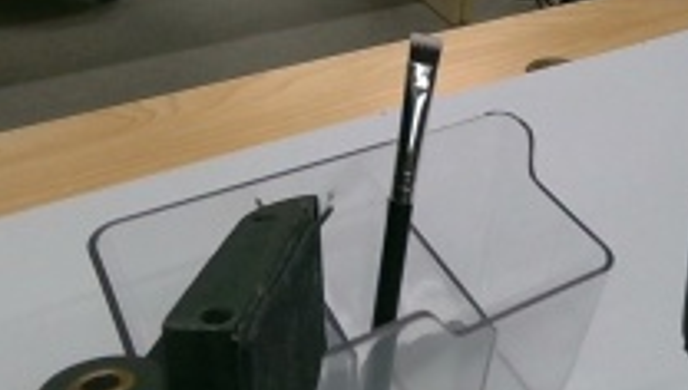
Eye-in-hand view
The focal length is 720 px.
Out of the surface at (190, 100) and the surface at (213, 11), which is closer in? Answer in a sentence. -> The surface at (190, 100) is closer to the camera.
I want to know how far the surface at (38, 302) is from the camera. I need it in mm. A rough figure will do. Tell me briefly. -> Maybe 296 millimeters.
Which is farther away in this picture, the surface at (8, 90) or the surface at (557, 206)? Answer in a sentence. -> I think the surface at (8, 90).
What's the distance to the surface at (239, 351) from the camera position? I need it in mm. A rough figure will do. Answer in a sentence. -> Its depth is about 71 millimeters.
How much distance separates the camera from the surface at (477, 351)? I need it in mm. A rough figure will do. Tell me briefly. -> About 184 millimeters.
